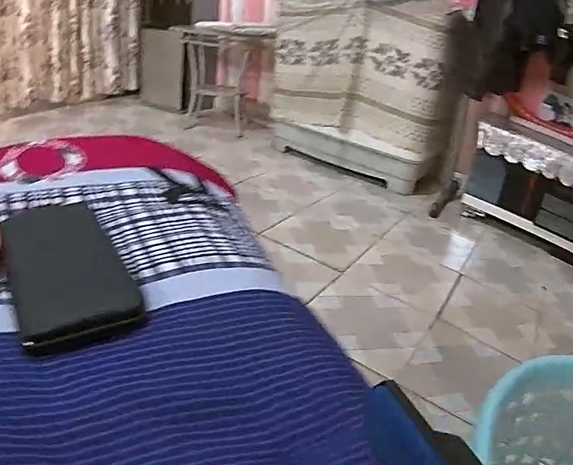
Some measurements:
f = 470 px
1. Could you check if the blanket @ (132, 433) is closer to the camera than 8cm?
no
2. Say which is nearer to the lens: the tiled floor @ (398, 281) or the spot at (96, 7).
tiled floor @ (398, 281)
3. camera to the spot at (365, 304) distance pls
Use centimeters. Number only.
121.7
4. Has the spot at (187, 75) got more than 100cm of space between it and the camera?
yes
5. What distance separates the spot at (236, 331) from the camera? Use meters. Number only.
0.273
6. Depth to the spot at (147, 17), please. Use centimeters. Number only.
256.7
